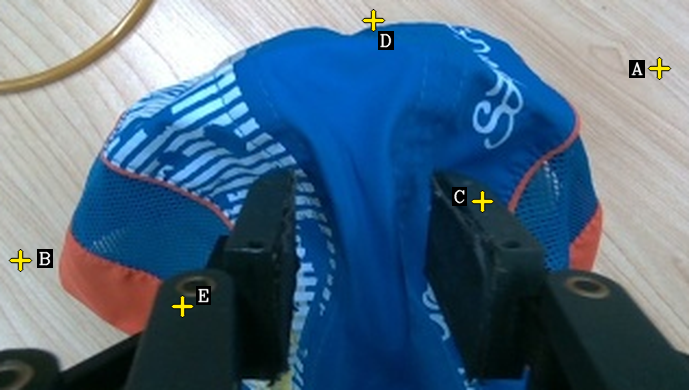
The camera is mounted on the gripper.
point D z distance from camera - 0.225m
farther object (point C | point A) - point A
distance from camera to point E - 0.064m
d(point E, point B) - 0.175m
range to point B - 0.196m
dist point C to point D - 0.162m
